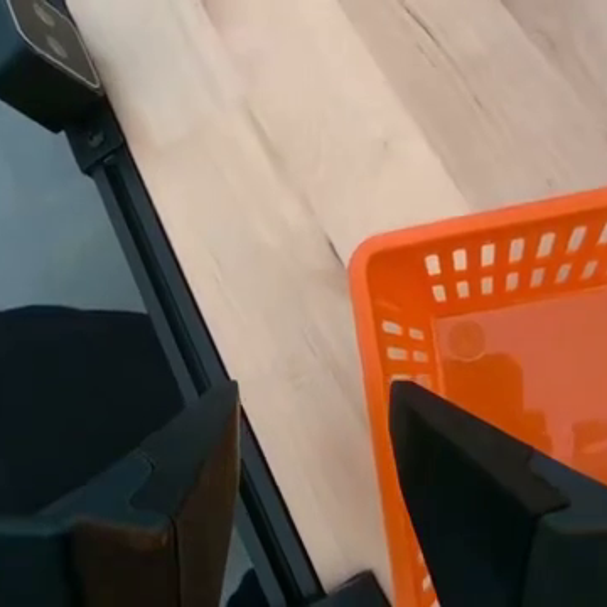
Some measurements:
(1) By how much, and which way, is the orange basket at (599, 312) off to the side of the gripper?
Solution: right 9.0 centimeters
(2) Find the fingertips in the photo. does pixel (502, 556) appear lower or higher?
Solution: lower
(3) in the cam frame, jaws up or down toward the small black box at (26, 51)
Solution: up
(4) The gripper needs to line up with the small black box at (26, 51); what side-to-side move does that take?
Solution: left 10.0 centimeters
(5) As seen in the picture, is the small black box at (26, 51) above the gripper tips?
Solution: yes
